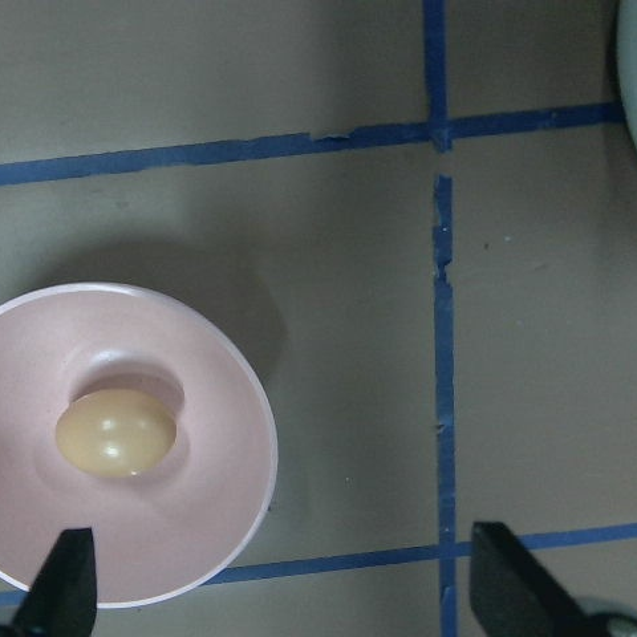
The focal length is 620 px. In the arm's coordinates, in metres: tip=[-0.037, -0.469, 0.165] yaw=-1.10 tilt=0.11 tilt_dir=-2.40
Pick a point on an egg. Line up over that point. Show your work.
Egg: pixel (113, 431)
Where the gripper would land: (254, 404)
Offset right in the image ≈ -0.065 m
Offset up in the image ≈ -0.023 m
Image right, in the arm's axes = (cos(yaw), sin(yaw)) = (cos(-1.10), sin(-1.10)) = (0.454, -0.891)
Image up, in the arm's axes = (-sin(yaw), cos(yaw)) = (0.891, 0.454)
Move = offset right × image right + offset up × image up = -0.065 × (0.454, -0.891) + (-0.023) × (0.891, 0.454) = (-0.050, 0.047) m
Goal = tip + move = (-0.037, -0.469) + (-0.050, 0.047) = (-0.087, -0.422) m
Distance to move = √((-0.050)² + 0.047²) = 0.069 m
Lined up before the move (within 0.02 m)? 0.069 ≥ 0.02, so no
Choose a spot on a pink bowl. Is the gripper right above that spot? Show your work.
Pink bowl: pixel (169, 524)
Where the gripper would land: (254, 404)
Offset right in the image ≈ -0.040 m
Offset up in the image ≈ -0.075 m
Image right, in the arm's axes = (cos(yaw), sin(yaw)) = (cos(-1.10), sin(-1.10)) = (0.454, -0.891)
Image up, in the arm's axes = (-sin(yaw), cos(yaw)) = (0.891, 0.454)
Move = offset right × image right + offset up × image up = -0.040 × (0.454, -0.891) + (-0.075) × (0.891, 0.454) = (-0.085, 0.002) m
Goal = tip + move = (-0.037, -0.469) + (-0.085, 0.002) = (-0.122, -0.467) m
Distance to move = √((-0.085)² + 0.002²) = 0.085 m
Lined up (within 0.02 m)? 0.085 ≥ 0.02, so no
